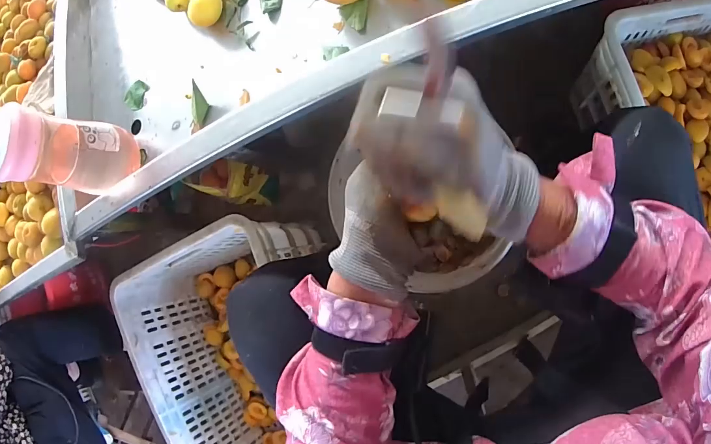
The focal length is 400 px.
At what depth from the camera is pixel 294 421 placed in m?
0.29

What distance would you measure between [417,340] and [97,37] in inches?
23.73

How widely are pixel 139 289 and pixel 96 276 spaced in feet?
1.36

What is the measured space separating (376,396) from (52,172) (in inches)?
15.55

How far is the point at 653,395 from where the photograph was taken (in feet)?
0.84

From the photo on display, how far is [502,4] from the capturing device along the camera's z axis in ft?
0.81

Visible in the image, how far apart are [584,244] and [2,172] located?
0.45 meters

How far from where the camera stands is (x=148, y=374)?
0.62 m

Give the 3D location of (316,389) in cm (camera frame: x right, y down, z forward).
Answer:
(-2.9, 13.0, 29.0)

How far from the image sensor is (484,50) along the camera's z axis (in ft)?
2.46

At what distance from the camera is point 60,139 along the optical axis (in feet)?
1.16

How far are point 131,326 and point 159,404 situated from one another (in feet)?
0.51

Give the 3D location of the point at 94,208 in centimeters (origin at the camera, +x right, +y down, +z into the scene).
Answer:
(-28.3, -1.4, 36.7)

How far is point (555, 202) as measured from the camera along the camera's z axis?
0.21 m

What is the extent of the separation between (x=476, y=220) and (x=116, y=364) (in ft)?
3.92

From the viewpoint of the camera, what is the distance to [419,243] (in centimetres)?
28.5

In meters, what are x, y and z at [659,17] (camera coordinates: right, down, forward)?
(0.417, -0.274, 0.370)

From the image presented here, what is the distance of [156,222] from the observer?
79.9 centimetres
